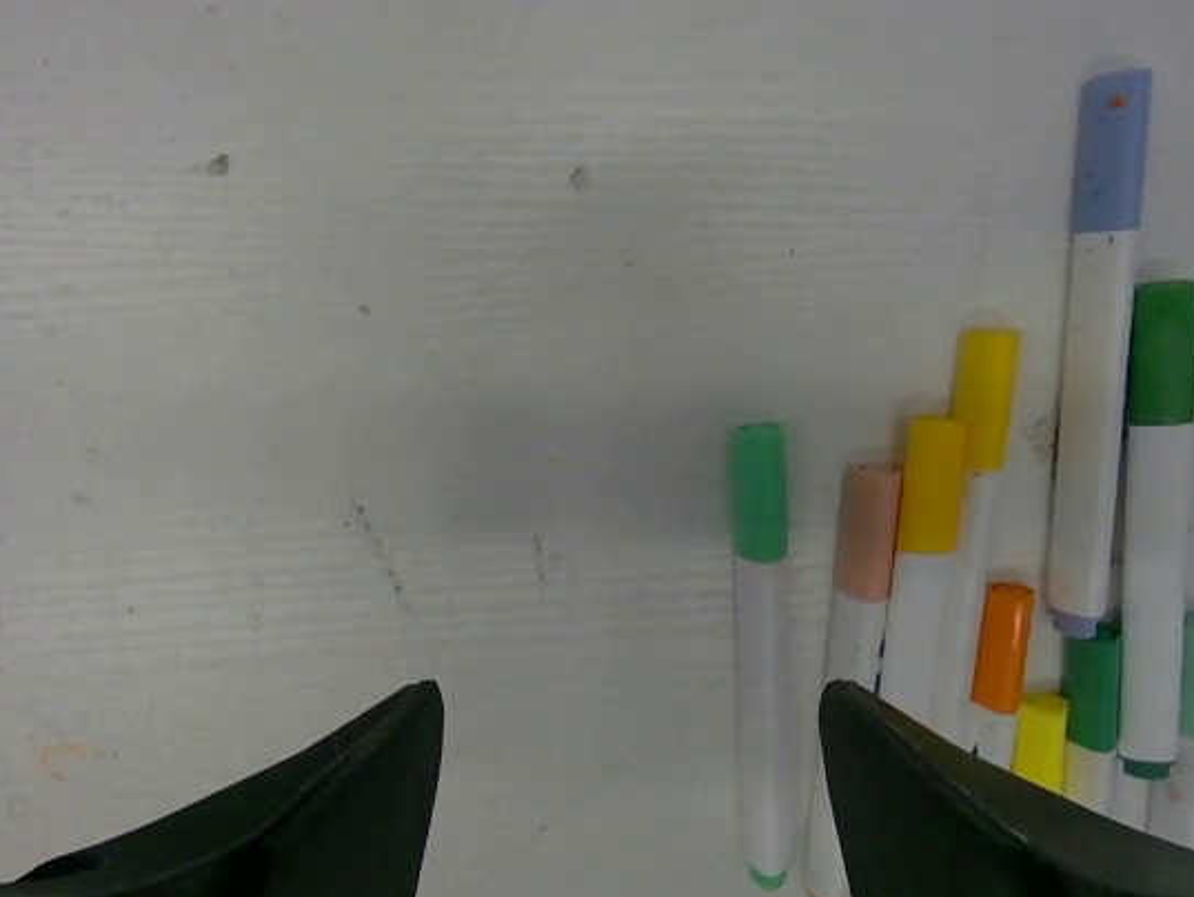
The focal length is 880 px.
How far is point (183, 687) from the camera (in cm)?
21.9
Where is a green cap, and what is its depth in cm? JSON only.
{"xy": [1168, 305], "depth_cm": 18.3}
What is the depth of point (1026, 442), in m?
0.201
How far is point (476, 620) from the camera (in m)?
0.215
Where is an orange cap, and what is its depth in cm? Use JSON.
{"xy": [997, 689], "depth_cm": 21.1}
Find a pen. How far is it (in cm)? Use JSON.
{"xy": [1115, 105], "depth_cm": 17.6}
